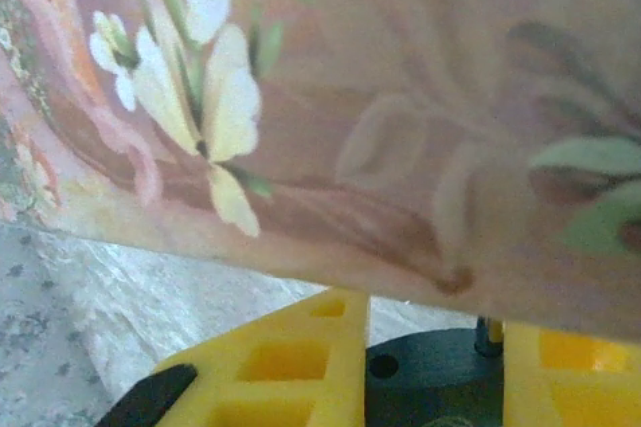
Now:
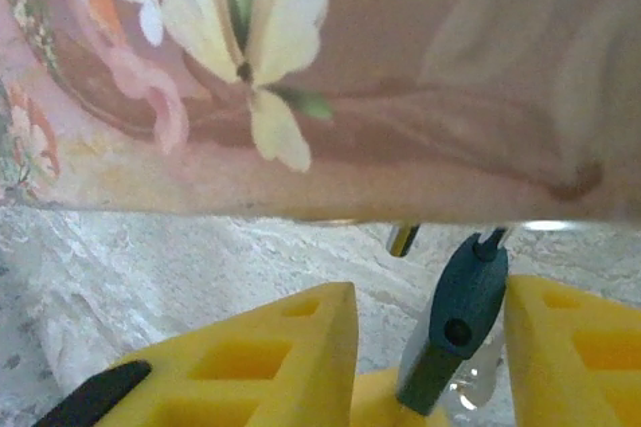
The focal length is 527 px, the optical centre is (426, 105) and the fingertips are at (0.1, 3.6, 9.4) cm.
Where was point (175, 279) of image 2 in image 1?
[212, 311]
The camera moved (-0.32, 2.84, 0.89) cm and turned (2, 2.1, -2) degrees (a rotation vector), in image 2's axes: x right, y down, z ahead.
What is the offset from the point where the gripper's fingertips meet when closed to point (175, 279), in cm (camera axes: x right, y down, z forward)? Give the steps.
Match in image 1: (212, 311)
Lens distortion: small
Without the rotation = (212, 311) rotated by (-2, -2.1, 2) degrees = (178, 328)
Shift in y = 328 - 279 = 49 px
Pixels from centre = 328 - 105 = 223 px
Depth = (focal length * move down - pixels from centre * move ahead) / shift = (527 * 2.84 - 223 * 0.89) / 49 = (1496.68 - 198.47) / 49 = 1298.21 / 49 = 26.5 cm
Right of the camera: about -12.8 cm
Down from the camera: about 8.9 cm
Offset = (right, down, depth) - fingertips = (-12.8, 8.9, 26.5) - (0.1, 3.6, 9.4) = (-12.9, 5.3, 17.1) cm
Would the fingertips close on that exact spot? no
